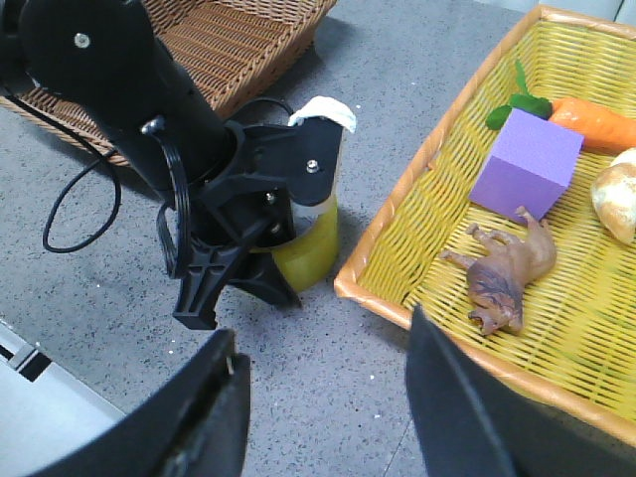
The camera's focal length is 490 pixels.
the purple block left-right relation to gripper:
right
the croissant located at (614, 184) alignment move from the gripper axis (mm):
231 to the right / 34 down
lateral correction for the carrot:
right
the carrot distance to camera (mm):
432
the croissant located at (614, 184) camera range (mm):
389
